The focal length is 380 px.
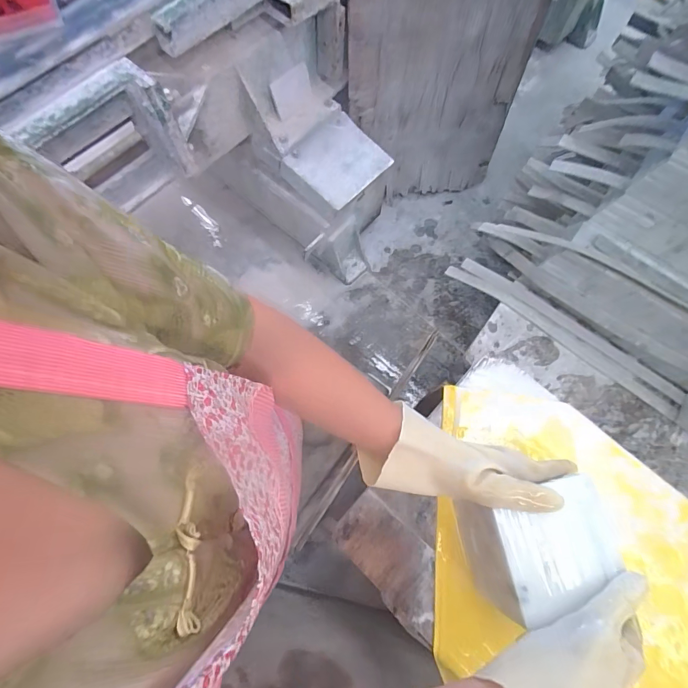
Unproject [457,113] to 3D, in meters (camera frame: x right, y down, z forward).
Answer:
(0.391, -0.793, 1.310)

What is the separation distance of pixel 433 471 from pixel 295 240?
126.1cm

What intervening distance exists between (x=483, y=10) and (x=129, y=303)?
133.9cm

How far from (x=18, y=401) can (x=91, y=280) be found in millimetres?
59

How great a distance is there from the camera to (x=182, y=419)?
7.27 inches

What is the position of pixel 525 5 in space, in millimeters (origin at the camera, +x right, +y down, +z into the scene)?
(505, -943, 1058)

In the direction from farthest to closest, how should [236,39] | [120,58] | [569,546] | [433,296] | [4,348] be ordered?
[433,296]
[236,39]
[120,58]
[569,546]
[4,348]

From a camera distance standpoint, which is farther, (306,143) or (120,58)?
(306,143)

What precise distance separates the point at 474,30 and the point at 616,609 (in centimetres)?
136.2

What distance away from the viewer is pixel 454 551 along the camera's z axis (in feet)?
1.333

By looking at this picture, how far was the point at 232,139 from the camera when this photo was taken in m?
1.021

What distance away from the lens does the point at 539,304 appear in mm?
1109

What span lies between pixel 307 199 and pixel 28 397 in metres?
1.130

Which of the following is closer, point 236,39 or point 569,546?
point 569,546

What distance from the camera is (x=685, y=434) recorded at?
100.9 centimetres

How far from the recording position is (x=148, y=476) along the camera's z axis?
177 millimetres

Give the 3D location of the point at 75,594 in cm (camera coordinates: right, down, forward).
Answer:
(-10.6, 9.9, 15.0)

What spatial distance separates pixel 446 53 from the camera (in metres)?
1.131

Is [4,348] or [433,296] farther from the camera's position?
[433,296]

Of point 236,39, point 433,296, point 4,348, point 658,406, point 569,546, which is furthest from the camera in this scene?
point 433,296

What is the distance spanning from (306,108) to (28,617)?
4.264 feet

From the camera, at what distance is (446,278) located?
4.685 ft

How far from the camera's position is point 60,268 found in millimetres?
156
